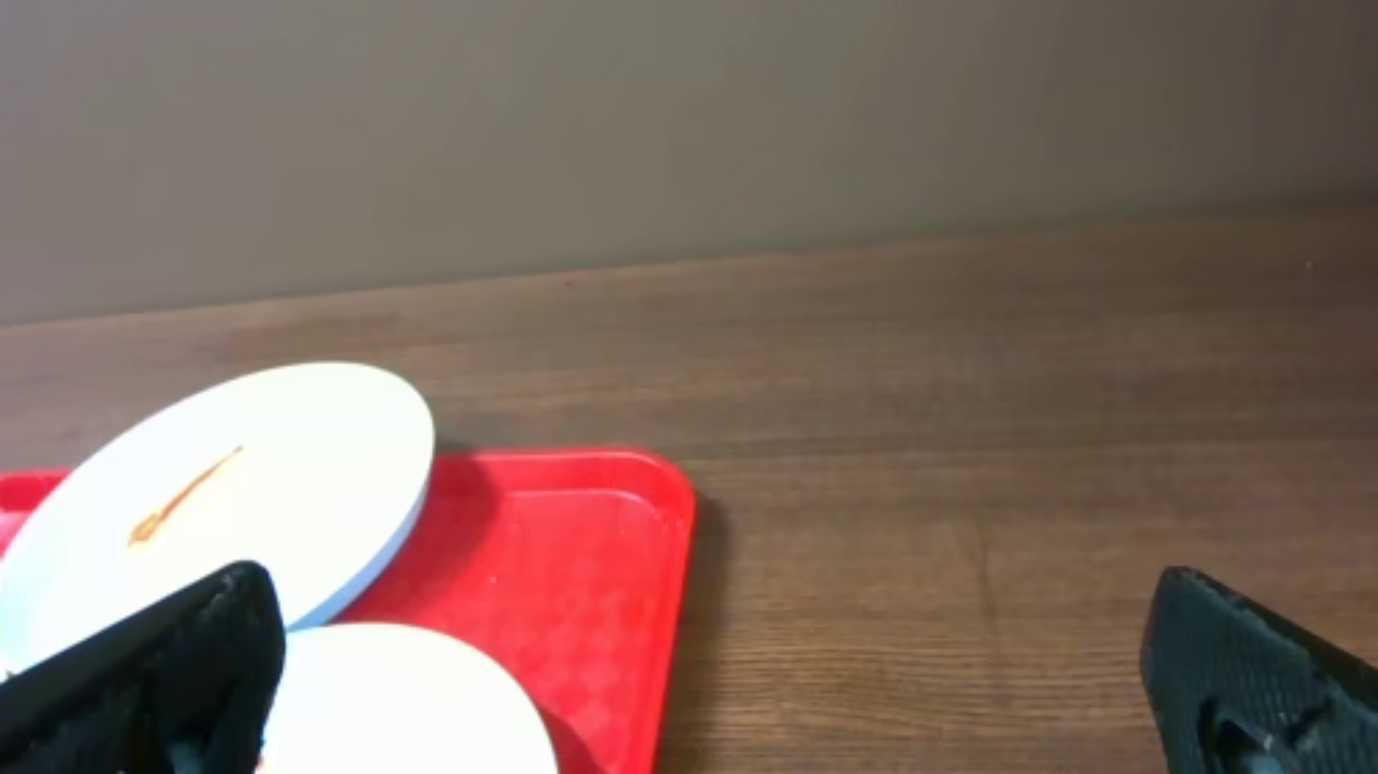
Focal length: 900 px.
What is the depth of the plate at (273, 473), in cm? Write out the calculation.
True span: about 18.3 cm
Opposite edges: (14, 539), (428, 476)
Span in the image = sqrt((428 - 14)^2 + (539 - 476)^2) = 419 px
Depth = focal length * true span / span in the image = 900 * 18.3 / 419 = 39.3 cm
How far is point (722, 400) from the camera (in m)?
0.47
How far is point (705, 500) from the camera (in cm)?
39.7
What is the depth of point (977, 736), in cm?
27.8
